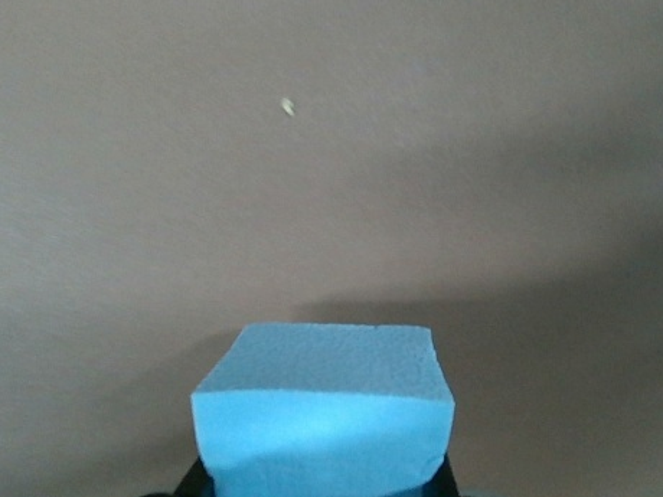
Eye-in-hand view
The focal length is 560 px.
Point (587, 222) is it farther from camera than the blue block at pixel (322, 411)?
Yes

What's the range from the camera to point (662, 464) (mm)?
229 millimeters

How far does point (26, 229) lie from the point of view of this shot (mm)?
203 millimeters

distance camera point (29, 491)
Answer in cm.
20.6 centimeters

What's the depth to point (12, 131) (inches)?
7.9 inches

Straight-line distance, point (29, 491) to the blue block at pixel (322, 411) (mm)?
149 millimeters

